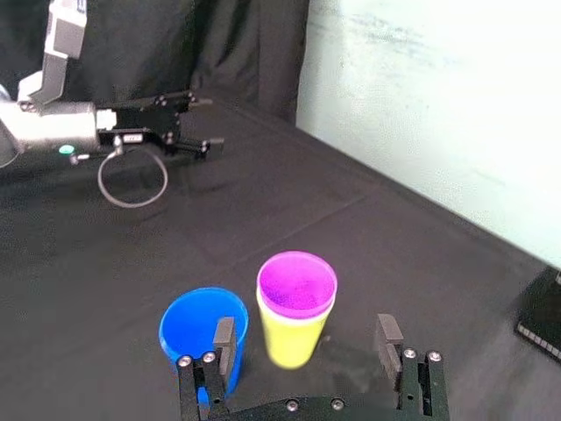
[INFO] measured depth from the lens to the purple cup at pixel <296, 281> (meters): 0.313
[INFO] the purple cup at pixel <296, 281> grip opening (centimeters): 6.3
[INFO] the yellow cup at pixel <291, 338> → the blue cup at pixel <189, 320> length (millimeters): 85
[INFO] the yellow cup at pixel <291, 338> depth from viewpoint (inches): 10.8
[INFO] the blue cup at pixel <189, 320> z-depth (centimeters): 28.5
